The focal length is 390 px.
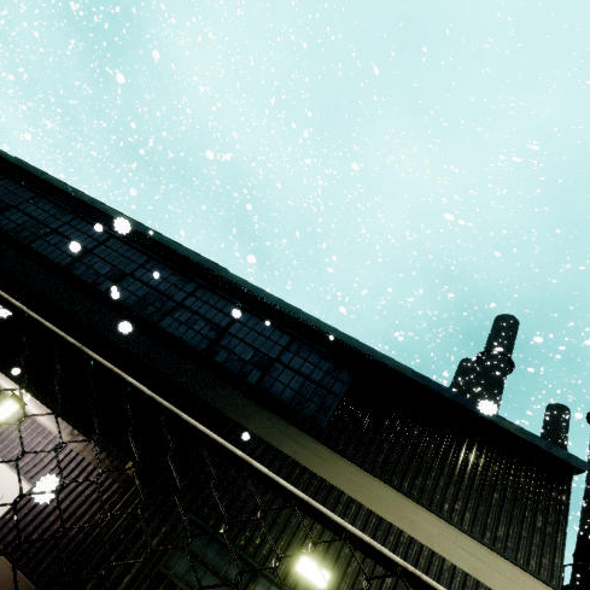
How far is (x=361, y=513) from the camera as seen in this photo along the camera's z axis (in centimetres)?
564

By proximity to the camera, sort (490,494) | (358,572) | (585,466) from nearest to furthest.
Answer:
(358,572) < (490,494) < (585,466)

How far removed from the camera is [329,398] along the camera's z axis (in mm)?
7070

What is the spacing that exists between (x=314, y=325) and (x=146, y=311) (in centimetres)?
348

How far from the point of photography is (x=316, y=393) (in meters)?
7.11

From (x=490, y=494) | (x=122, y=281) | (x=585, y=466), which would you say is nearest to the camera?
(x=490, y=494)

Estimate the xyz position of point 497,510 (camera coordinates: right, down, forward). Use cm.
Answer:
(318, 341, 592)

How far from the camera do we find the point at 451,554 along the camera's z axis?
5.41 m

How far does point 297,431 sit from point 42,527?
498 cm

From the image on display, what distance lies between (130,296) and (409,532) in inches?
267

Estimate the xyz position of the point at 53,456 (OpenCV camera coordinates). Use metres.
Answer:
(-4.86, 3.27, 7.45)

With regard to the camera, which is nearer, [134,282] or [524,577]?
[524,577]

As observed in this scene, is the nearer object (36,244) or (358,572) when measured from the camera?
(358,572)

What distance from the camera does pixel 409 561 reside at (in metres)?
5.28

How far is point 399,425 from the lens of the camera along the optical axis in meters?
6.72

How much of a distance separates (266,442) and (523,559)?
4155mm

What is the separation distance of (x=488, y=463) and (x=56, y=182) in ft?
38.1

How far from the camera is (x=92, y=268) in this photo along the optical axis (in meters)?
8.55

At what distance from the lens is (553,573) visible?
5415mm

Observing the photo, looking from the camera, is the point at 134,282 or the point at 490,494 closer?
the point at 490,494

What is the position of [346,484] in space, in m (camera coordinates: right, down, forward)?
(0.81, 3.00, 5.90)

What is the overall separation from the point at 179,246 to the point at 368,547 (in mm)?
8704

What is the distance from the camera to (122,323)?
4496 mm
